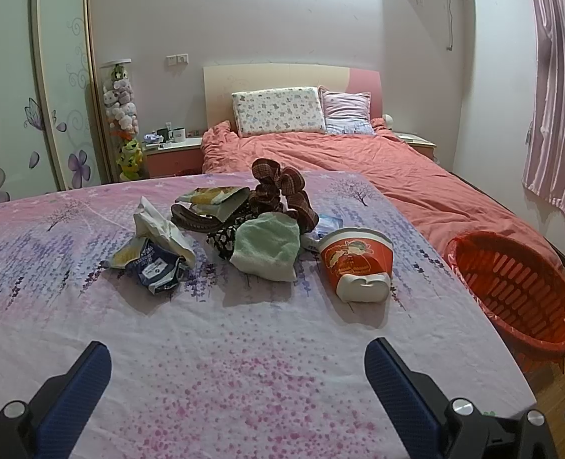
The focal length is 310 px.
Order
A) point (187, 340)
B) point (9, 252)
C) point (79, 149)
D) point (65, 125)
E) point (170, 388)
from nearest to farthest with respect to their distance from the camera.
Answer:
point (170, 388)
point (187, 340)
point (9, 252)
point (65, 125)
point (79, 149)

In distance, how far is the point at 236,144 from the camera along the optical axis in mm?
1873

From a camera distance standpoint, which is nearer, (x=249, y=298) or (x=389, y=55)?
(x=249, y=298)

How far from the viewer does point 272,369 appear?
23.1cm

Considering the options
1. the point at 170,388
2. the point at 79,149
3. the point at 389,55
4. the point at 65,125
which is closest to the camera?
the point at 170,388

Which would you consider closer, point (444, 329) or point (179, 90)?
point (444, 329)

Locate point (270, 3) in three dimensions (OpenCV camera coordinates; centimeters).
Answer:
(-1.7, -183.5, 199.8)

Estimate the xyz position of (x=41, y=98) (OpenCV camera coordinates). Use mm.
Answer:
(-1284, -785, 1198)

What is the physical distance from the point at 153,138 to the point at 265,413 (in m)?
2.21

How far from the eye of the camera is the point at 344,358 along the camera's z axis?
0.24 metres

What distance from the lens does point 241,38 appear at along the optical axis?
2091mm

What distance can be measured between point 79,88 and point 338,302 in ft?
7.60

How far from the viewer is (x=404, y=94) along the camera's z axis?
2570mm

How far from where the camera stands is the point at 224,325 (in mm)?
270

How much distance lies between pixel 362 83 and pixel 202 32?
136.0 centimetres

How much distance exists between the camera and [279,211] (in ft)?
1.23

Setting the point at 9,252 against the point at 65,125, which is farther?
the point at 65,125

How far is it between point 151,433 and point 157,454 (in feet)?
0.06

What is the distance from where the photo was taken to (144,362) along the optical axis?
0.22 meters

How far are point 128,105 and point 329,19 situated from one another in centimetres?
177.9

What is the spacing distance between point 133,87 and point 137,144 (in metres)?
0.49

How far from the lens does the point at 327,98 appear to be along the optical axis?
2.31 meters

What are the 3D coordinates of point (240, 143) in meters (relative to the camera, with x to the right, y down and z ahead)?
(-0.260, -0.563, 1.945)
